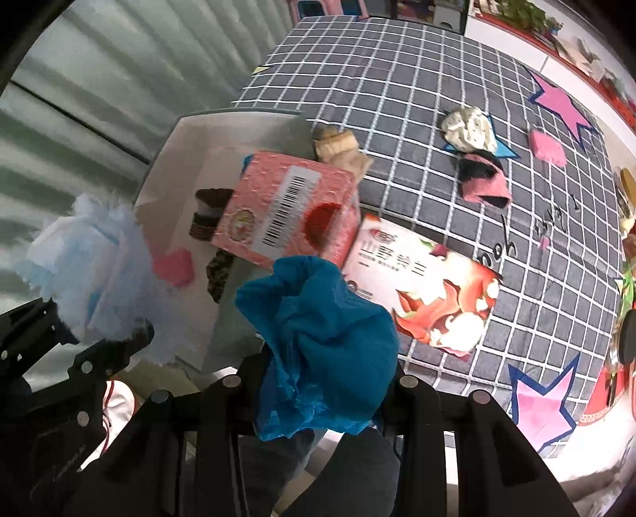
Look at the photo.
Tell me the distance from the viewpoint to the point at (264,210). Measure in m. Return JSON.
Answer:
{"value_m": 0.146}
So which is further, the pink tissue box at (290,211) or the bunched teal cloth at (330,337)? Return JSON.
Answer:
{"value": "pink tissue box"}
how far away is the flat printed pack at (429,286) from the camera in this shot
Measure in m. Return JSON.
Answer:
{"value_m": 0.197}
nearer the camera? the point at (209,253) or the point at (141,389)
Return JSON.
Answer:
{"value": "point at (209,253)"}
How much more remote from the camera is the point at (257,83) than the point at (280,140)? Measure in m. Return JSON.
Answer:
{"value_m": 0.067}
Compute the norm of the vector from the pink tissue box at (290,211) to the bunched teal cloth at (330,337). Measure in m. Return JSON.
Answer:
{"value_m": 0.087}
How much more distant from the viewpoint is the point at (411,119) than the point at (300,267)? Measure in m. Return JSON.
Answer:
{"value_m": 0.186}
